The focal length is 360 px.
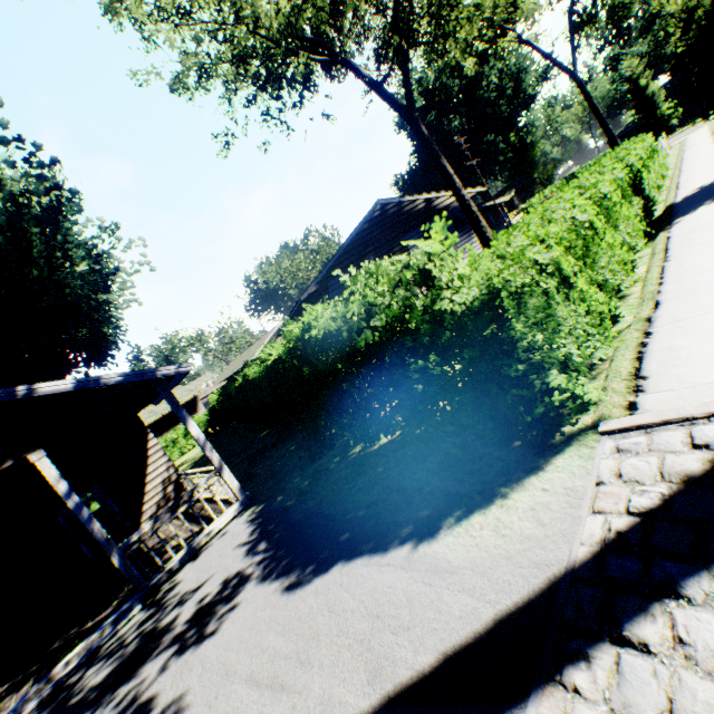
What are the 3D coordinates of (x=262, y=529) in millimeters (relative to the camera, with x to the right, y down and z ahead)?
(-1832, 3350, 6938)

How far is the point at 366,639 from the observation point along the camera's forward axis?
3.29 meters

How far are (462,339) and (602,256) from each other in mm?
4056

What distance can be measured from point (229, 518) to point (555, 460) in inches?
285

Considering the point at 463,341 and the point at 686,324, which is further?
the point at 686,324

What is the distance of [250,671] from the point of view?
12.4 feet

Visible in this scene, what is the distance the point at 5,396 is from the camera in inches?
250

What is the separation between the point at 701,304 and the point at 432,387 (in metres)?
3.95

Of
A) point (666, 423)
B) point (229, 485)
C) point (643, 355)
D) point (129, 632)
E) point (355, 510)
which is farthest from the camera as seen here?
point (229, 485)

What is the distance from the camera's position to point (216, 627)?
4.85 meters

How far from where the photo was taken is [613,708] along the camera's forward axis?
1944mm

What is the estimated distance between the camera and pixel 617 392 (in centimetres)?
426

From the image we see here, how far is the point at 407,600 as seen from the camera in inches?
134

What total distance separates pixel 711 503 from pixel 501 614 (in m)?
1.73

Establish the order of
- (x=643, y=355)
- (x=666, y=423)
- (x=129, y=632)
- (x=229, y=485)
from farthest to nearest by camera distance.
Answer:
(x=229, y=485) → (x=129, y=632) → (x=643, y=355) → (x=666, y=423)

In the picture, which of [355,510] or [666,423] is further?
[355,510]

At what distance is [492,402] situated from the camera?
4.38 m

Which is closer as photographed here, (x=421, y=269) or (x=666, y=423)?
(x=666, y=423)

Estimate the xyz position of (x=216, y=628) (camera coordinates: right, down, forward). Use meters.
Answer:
(-1.89, 3.67, 4.82)

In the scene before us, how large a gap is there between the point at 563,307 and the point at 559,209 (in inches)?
104

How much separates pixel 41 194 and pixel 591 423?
1803cm

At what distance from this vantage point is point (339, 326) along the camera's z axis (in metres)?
4.74

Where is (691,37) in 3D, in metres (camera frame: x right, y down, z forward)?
(9.13, -8.73, 9.75)
